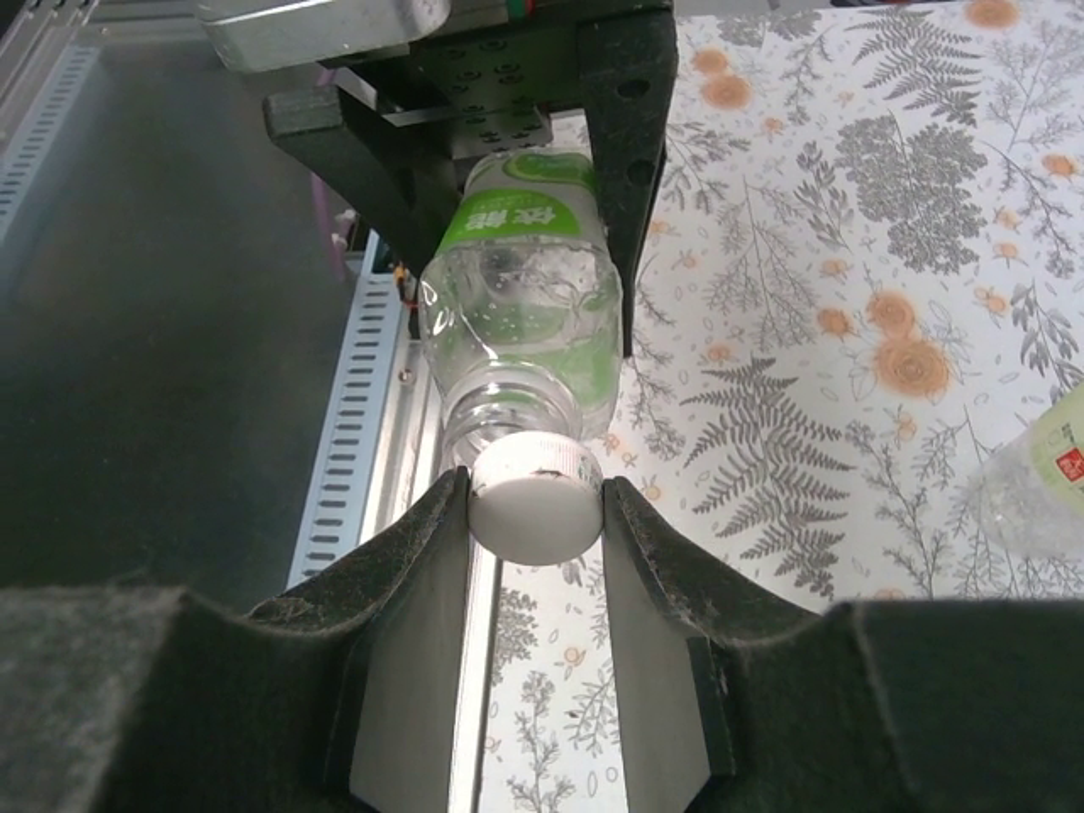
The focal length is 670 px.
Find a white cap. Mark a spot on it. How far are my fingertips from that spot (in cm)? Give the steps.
Where the fingertips would meet: at (537, 489), depth ~ 14.9 cm
White cap: at (536, 481), depth ~ 13.1 cm
Ahead = object depth - fingertip depth = 13.1 - 14.9 = -1.8 cm
Right of the fingertips ~ 0.0 cm
Down from the fingertips ~ -0.4 cm
Straight-line distance = sqrt(ahead**2 + right**2 + down**2) = sqrt((-1.8)**2 + 0.0**2 + (-0.4)**2) = 1.8 cm
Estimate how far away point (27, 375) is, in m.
0.506
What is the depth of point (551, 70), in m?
0.173
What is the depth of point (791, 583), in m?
0.378
